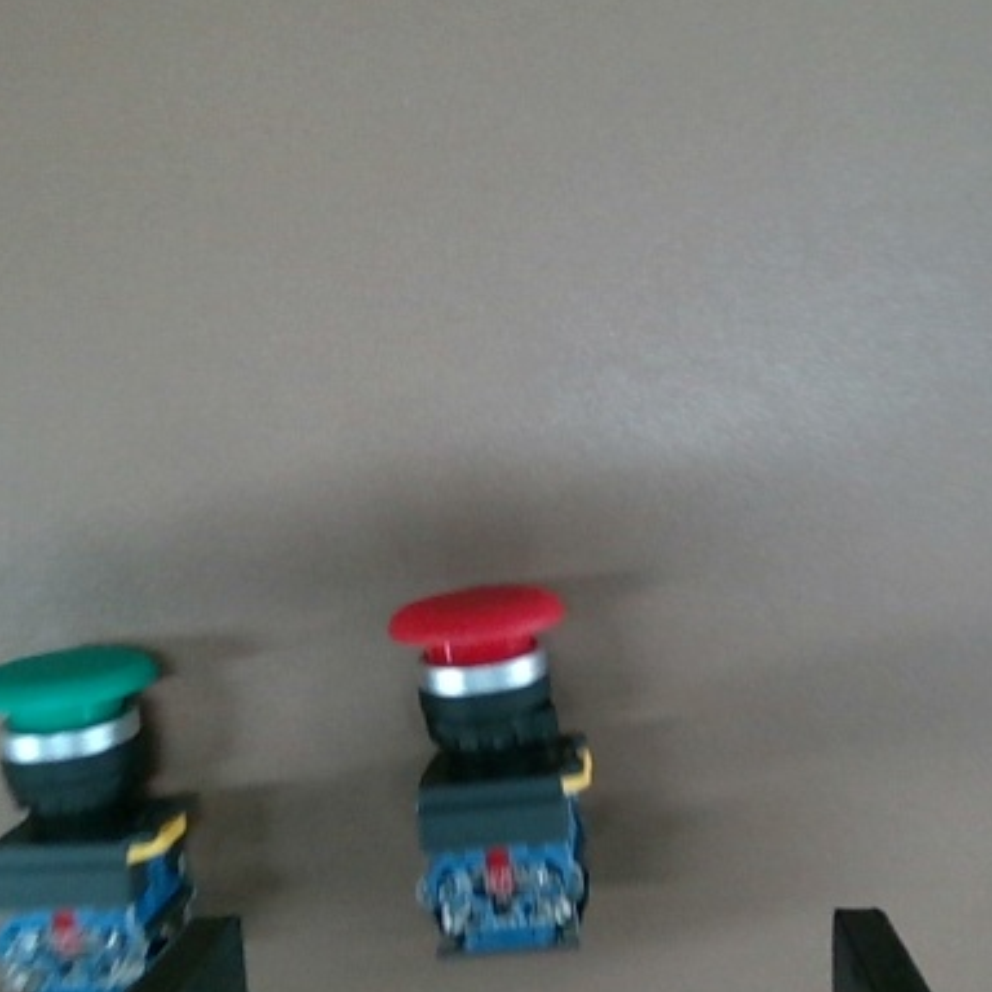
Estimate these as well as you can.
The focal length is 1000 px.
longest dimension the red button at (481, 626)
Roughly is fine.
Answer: 4 cm
